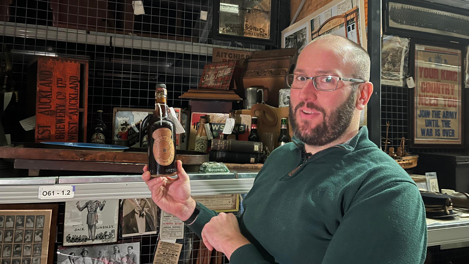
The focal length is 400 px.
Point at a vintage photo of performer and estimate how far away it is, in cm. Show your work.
Position in the image: (90, 222)
Edge pixels: (64, 229), (118, 214)
Size in the image = √((118 − 64)² + (229 − 214)²) = 56 px
Actual size ≈ 20.5 cm
Depth = focal length × actual size / size in the image = 400 × 20.5 / 56 = 146.4 cm
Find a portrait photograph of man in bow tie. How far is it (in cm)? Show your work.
Position in the image: (139, 216)
Edge pixels: (131, 236), (146, 198)
Size in the image = √((146 − 131)² + (236 − 198)²) = 41 px
Actual size ≈ 15.5 cm
Depth = focal length × actual size / size in the image = 400 × 15.5 / 41 = 151.2 cm
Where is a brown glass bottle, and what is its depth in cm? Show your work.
Position in the image: (161, 138)
Edge pixels: (160, 83), (162, 175)
Size in the image = √((162 − 160)² + (175 − 83)²) = 92 px
Actual size ≈ 23.9 cm
Depth = focal length × actual size / size in the image = 400 × 23.9 / 92 = 103.9 cm
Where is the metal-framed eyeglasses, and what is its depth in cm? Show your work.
Position in the image: (317, 81)
Edge pixels: (285, 80), (365, 81)
Size in the image = √((365 − 285)² + (81 − 80)²) = 80 px
Actual size ≈ 19.9 cm
Depth = focal length × actual size / size in the image = 400 × 19.9 / 80 = 99.5 cm
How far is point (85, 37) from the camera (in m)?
1.58
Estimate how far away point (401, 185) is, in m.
0.84
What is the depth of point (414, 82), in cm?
205.5
